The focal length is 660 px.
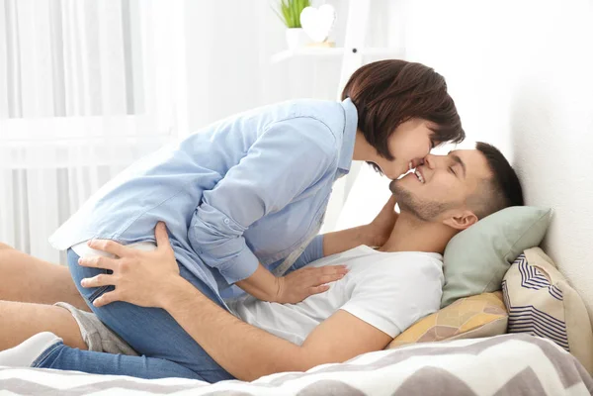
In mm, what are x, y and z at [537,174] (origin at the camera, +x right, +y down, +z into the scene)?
(492, -47, 1348)

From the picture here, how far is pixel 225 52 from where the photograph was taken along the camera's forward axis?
3025 millimetres

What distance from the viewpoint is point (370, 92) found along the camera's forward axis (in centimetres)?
145

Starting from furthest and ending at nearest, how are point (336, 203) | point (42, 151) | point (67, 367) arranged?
point (42, 151) > point (336, 203) > point (67, 367)

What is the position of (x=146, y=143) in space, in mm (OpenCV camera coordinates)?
(-681, -249, 3000)

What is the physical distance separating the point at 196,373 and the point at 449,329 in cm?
49

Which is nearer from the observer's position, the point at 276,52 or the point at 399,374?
the point at 399,374

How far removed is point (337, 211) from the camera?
2.49 metres

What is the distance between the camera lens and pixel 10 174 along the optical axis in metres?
2.95

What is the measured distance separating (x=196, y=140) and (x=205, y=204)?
0.63 feet

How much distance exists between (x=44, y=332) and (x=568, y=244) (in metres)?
0.95

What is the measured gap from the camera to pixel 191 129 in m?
3.01

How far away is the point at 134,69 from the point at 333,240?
66.8 inches

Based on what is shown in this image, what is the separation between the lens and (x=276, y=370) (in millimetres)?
1200

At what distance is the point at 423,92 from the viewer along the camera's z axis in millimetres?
1430

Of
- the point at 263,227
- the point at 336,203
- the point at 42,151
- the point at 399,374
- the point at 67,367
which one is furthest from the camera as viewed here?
the point at 42,151

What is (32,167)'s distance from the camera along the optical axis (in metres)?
2.95

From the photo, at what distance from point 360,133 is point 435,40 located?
2.93ft

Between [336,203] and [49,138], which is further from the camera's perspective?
[49,138]

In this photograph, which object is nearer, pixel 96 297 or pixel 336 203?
pixel 96 297

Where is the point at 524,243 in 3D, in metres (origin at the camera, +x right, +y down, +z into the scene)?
(0.45, 0.09, 1.30)

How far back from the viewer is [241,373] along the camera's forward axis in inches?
48.1

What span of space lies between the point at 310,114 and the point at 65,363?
657 mm
